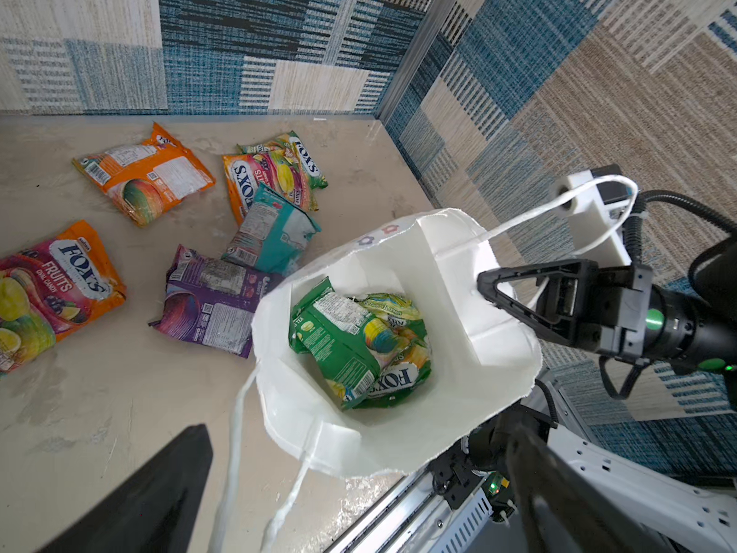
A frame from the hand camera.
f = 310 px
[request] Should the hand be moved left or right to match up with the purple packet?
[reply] left
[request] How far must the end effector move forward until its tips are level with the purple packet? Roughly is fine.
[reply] approximately 332 mm
